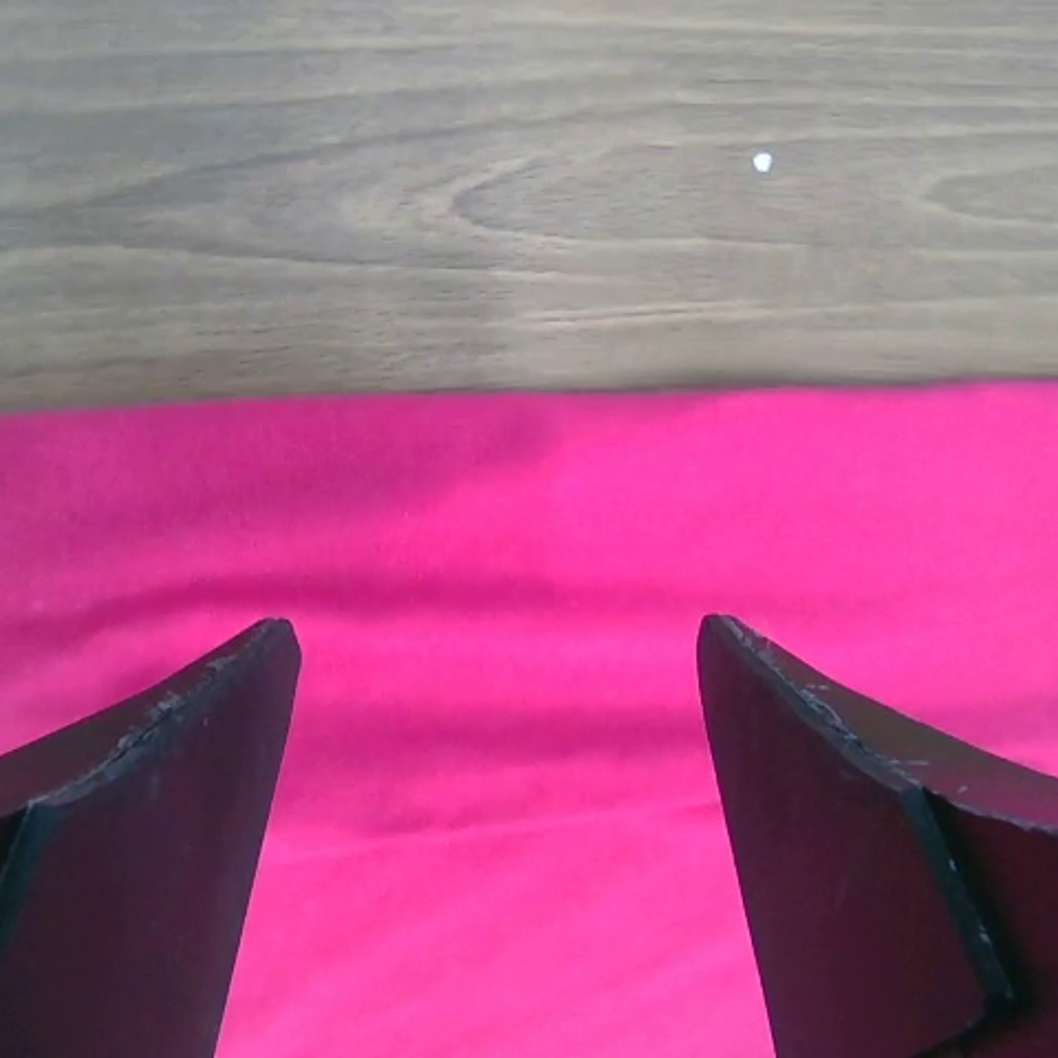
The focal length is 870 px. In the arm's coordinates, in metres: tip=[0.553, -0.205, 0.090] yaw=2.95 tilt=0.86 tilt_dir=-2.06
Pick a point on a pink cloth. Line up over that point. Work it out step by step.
Pink cloth: pixel (499, 876)
Spot straight below the gripper: (401, 572)
Gap right in the image ≈ 0.026 m
Gap up in the image ≈ -0.086 m
Image right, in the arm's axes = (cos(yaw), sin(yaw)) = (cos(2.95), sin(2.95)) = (-0.982, 0.190)
Image up, in the arm's axes = (-sin(yaw), cos(yaw)) = (-0.190, -0.982)
Move = gap right * image right + gap up * image up = 0.026 * (-0.982, 0.190) + (-0.086) * (-0.190, -0.982) = (-0.009, 0.089) m
New position = tip + move = (0.553, -0.205) + (-0.009, 0.089) = (0.544, -0.116) m
Length of the move = sqrt((-0.009)^2 + 0.089^2) = 0.089 m
Lined up before the move (within 0.02 m)? 0.089 >= 0.02, so no
